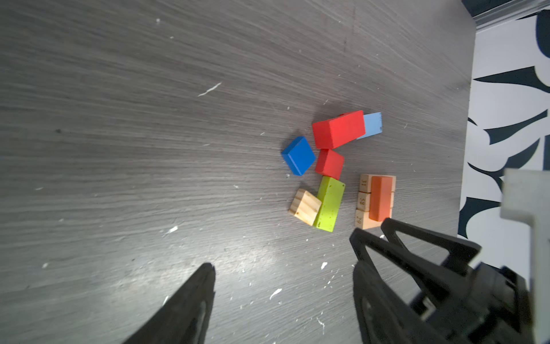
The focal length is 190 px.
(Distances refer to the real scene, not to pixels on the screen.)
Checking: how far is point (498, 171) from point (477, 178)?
about 4.5cm
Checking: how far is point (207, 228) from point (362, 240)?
about 13.9cm
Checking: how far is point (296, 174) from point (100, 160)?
about 16.5cm
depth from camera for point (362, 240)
about 16.9cm
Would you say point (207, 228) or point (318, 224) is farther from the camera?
point (318, 224)
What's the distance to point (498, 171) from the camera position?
about 51.8cm
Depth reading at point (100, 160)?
about 13.4cm
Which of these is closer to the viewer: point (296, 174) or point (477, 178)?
point (296, 174)
